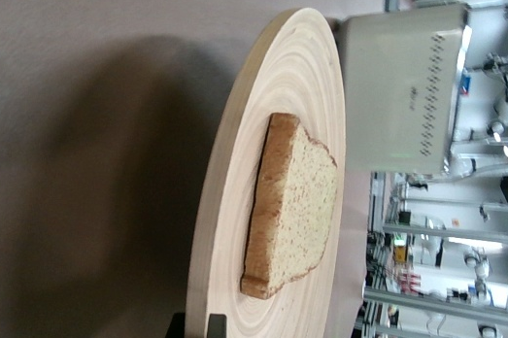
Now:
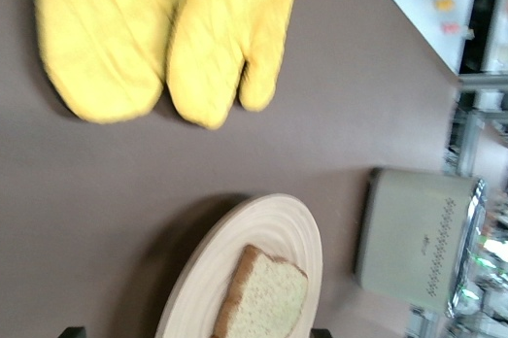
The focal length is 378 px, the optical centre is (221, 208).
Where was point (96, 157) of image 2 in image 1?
out of view
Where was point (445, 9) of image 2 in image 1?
out of view
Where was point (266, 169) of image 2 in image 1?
[236, 1]
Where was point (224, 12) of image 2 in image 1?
out of view
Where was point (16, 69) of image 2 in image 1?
out of view
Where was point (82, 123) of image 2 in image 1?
out of view
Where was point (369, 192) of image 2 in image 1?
hidden
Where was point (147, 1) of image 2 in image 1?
out of view
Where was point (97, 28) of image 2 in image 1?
out of view
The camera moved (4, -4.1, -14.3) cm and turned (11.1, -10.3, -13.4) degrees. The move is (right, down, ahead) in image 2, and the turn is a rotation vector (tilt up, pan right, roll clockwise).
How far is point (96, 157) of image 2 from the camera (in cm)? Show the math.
Same point in image 1: out of view, so can't triangulate
Depth ≈ 26.9 cm
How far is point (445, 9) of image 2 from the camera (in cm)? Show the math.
Same point in image 1: out of view, so can't triangulate
Depth ≈ 90.4 cm
